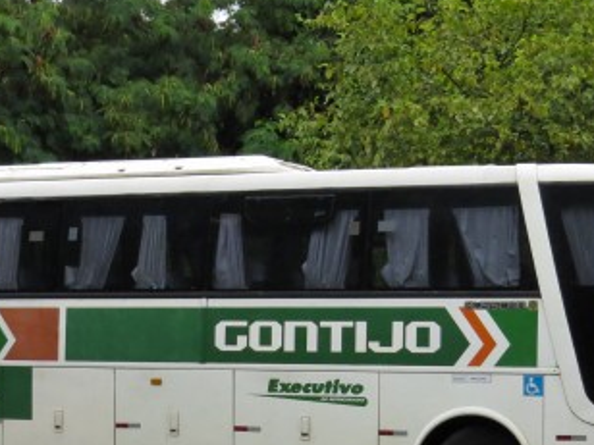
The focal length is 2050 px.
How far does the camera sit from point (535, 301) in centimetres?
1829

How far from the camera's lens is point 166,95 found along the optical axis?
30.4 m

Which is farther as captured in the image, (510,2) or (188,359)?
(510,2)

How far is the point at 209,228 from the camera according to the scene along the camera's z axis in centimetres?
1981

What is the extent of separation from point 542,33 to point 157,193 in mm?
6255

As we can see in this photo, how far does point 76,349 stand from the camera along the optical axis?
20.4 m

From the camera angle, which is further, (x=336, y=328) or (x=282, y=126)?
(x=282, y=126)

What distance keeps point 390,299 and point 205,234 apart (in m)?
2.06

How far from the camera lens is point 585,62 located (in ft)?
77.3

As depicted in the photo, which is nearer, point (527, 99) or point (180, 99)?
point (527, 99)

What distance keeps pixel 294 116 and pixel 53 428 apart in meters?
8.13

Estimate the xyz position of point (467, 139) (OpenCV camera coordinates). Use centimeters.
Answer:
(198, -96, 2401)

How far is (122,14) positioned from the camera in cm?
3123

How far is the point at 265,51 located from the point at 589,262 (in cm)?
1525

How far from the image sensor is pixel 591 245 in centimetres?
1827

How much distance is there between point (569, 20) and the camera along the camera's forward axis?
24.7 m

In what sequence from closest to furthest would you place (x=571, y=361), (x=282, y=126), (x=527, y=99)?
(x=571, y=361) < (x=527, y=99) < (x=282, y=126)

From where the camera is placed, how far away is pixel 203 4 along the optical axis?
32335mm

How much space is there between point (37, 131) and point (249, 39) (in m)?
4.62

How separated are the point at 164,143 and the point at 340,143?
18.1 feet

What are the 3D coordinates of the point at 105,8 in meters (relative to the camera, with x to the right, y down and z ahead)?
(-2.94, -3.27, 31.52)

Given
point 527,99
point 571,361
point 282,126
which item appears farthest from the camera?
point 282,126

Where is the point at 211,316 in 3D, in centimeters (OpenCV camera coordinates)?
(-82, 91, 1968)
